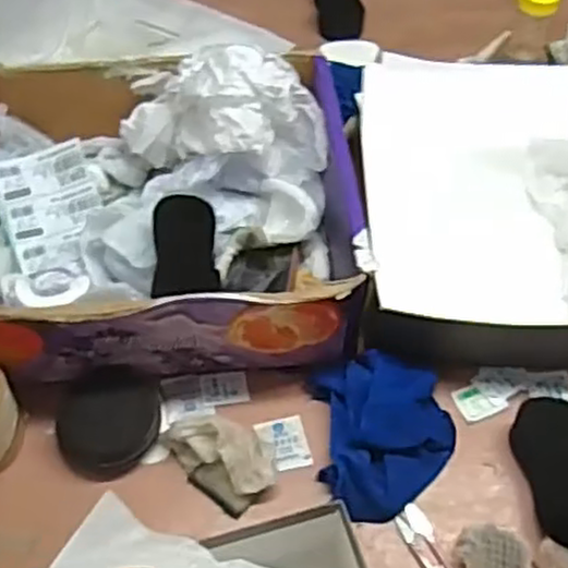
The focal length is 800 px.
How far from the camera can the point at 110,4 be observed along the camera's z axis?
1100 millimetres

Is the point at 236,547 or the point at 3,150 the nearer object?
the point at 236,547

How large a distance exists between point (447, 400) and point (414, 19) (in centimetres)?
62.6

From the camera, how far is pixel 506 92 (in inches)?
34.24

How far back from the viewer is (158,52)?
84.0 centimetres

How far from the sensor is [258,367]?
77.3cm

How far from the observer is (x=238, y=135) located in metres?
0.76

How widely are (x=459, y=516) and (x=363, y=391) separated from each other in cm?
13.4

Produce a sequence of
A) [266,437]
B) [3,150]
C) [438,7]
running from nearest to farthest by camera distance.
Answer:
1. [266,437]
2. [3,150]
3. [438,7]

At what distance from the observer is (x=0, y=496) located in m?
0.71

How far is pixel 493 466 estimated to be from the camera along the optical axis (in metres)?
0.74

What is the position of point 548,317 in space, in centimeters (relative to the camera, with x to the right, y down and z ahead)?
(25.5, 3.2, 78.1)

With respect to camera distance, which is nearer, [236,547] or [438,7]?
[236,547]

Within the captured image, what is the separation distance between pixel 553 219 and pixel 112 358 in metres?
0.46

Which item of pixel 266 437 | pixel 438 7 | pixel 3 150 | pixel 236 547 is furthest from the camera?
pixel 438 7

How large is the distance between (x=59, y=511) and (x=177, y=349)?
174 mm

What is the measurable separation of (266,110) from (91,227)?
0.21 metres

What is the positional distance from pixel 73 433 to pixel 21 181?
11.67 inches

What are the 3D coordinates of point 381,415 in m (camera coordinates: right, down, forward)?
(0.086, 0.118, 0.718)

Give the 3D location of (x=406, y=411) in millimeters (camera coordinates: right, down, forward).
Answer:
(109, 114, 723)

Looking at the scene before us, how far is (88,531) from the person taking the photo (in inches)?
22.78

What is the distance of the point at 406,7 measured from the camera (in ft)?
3.86

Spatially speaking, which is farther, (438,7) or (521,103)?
(438,7)
